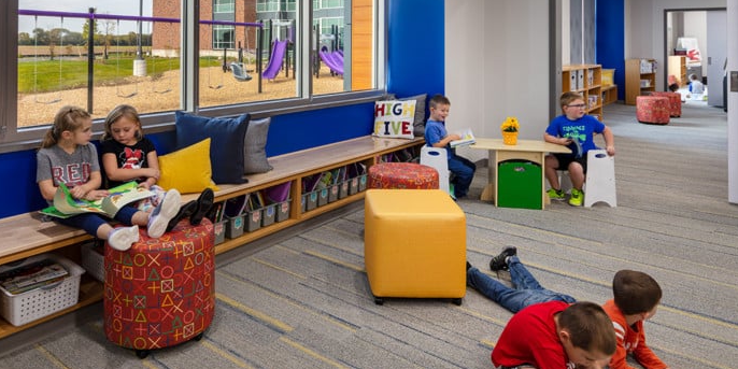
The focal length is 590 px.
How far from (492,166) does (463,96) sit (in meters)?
1.57

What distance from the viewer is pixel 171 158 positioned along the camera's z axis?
11.0ft

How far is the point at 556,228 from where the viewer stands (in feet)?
15.0

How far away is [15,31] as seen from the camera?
9.50 feet

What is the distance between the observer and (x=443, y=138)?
5.26 metres

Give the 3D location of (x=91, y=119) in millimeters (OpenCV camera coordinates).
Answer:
(-1558, -363, 3200)

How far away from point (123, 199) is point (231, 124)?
3.57 feet

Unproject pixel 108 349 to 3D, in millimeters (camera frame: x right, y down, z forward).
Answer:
(-1171, 738, 2554)

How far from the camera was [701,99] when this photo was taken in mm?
15926

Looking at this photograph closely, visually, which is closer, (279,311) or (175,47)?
(279,311)

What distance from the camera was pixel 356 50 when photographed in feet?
20.4

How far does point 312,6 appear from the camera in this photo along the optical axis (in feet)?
17.1

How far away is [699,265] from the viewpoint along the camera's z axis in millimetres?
3800

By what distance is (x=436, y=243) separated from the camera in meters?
3.00

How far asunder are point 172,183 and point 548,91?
4452mm

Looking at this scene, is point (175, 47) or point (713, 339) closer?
point (713, 339)

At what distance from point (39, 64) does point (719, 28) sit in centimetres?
1612

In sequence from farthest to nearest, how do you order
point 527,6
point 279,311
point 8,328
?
point 527,6 > point 279,311 > point 8,328

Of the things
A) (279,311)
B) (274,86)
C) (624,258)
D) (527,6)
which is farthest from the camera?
(527,6)

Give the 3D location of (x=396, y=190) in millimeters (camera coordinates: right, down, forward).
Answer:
(159, 39, 3572)

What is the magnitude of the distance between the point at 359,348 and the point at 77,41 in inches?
105

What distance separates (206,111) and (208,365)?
2.19 meters
